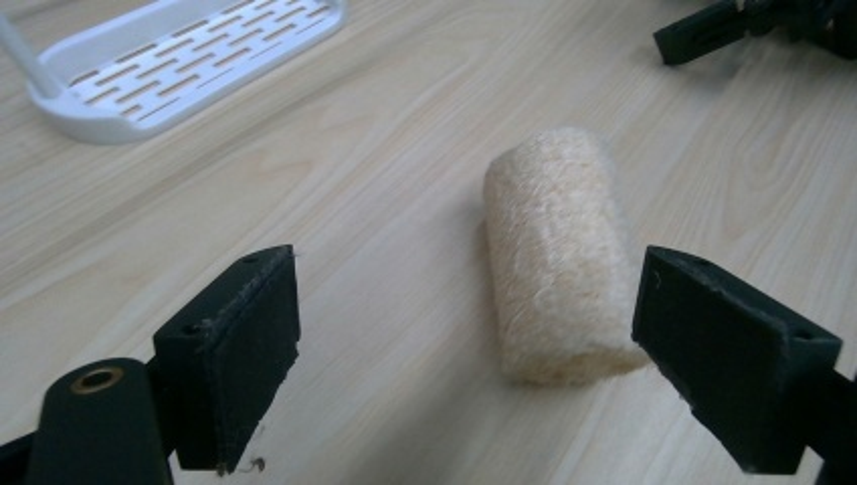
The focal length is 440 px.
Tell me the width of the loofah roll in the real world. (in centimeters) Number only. 4.7
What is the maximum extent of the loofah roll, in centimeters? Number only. 8.5
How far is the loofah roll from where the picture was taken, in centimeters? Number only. 13.3
